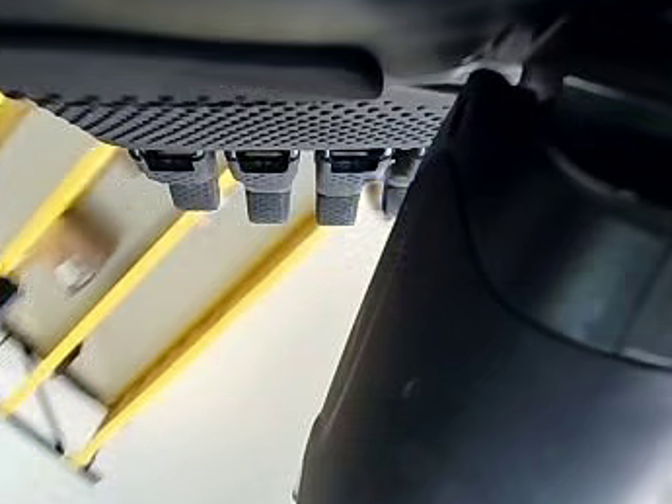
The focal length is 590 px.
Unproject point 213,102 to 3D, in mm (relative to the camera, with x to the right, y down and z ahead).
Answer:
(-16, -19, 75)

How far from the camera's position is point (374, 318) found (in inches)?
2.75

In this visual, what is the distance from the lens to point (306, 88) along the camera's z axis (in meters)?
0.06

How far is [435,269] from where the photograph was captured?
0.201 feet

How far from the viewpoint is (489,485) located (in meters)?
0.06

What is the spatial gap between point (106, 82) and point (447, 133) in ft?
0.13

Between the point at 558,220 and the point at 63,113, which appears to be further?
the point at 63,113

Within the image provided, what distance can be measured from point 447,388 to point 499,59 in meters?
0.03

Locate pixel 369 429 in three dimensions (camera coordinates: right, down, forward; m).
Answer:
(0.004, 0.021, 0.069)

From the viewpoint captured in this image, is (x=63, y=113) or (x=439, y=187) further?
(x=63, y=113)

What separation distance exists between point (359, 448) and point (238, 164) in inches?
3.22

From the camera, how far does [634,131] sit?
0.160ft

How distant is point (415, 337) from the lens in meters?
0.06

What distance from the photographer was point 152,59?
0.06 m

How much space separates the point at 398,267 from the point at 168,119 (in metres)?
0.04

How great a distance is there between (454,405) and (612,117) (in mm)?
31

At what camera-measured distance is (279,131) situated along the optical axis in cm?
9.2

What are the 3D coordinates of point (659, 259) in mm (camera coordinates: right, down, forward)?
(27, 1, 50)

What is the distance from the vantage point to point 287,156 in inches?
5.18

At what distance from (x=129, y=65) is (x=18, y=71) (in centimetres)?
1.3
